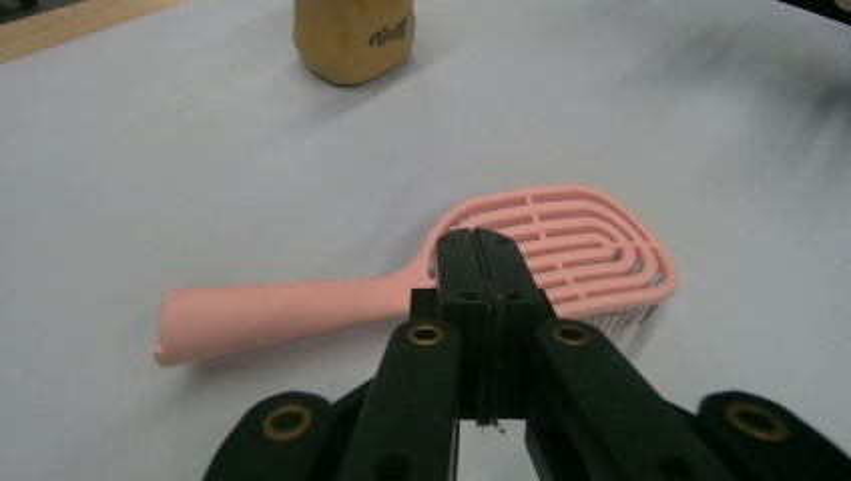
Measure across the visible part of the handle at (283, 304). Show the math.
True span ≈ 9.7 cm
Edge pixels: (160, 329), (408, 280)
Span in pixels = √((408 - 160)² + (329 - 280)²) = 253 px
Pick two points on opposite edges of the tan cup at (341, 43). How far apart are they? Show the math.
True span ≈ 7.9 cm
Edge pixels: (296, 43), (412, 43)
Span in pixels = 412 - 296 = 116 px
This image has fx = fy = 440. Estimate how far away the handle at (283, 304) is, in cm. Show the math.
Depth = focal length · true span / span in pixels = 440 · 9.7 / 253 = 16.9 cm
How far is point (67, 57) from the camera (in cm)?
30.2
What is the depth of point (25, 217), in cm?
22.4
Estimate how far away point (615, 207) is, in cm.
21.4
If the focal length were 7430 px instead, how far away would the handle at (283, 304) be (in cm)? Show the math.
Depth = focal length · true span / span in pixels = 7430 · 9.7 / 253 = 284.9 cm
